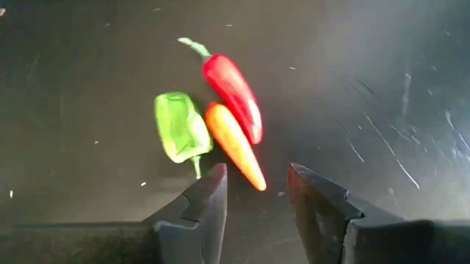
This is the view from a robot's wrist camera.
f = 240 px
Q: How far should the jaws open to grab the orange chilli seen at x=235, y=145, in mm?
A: My estimate is 14 millimetres.
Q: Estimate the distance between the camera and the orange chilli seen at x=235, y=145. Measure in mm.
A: Estimated at 132 millimetres.
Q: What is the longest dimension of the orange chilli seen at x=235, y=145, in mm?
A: Somewhere around 58 millimetres.
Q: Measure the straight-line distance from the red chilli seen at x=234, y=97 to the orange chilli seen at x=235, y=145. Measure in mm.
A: That's roughly 26 millimetres.
